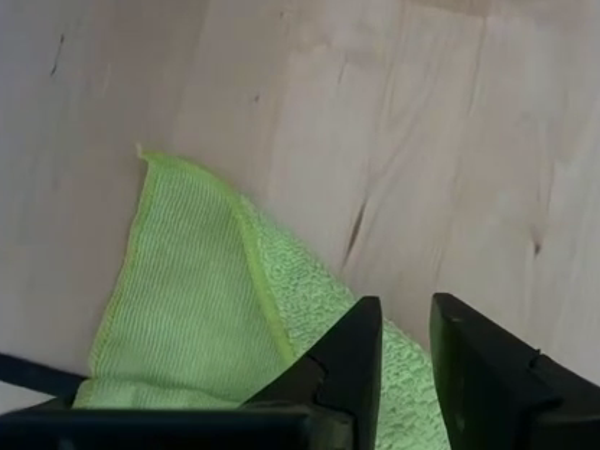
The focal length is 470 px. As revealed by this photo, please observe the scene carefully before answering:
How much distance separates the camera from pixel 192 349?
21.5cm

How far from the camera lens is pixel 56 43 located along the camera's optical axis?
24.7cm

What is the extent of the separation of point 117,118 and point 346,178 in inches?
4.55

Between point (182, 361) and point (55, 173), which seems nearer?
point (182, 361)

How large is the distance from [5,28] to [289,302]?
0.652ft

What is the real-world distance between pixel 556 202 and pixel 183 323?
18.6 centimetres

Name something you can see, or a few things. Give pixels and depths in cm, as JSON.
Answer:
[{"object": "green cloth", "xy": [199, 318], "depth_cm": 21.8}]

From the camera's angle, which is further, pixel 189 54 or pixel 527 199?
pixel 189 54

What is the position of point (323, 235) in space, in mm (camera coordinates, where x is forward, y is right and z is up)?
(222, 12, -5)

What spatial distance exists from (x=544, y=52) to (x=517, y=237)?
3.85 inches

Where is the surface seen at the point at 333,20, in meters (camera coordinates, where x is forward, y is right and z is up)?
(0.239, 0.018, 0.104)

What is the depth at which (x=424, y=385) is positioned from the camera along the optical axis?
0.182m

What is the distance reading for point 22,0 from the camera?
0.252m

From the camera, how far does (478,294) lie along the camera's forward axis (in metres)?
0.212

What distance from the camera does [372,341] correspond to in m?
0.079

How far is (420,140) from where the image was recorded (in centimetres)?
22.6

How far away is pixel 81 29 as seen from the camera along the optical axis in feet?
0.813
